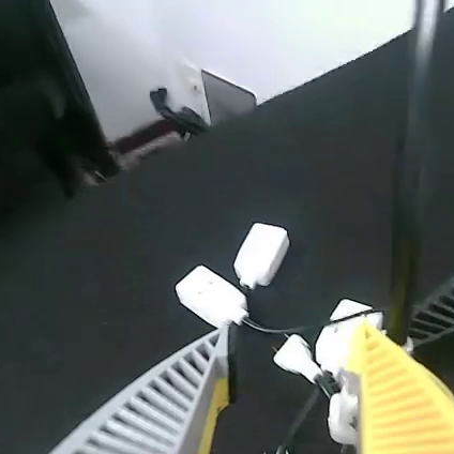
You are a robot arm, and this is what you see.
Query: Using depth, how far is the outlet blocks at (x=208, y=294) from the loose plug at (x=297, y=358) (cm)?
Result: 8.1 cm
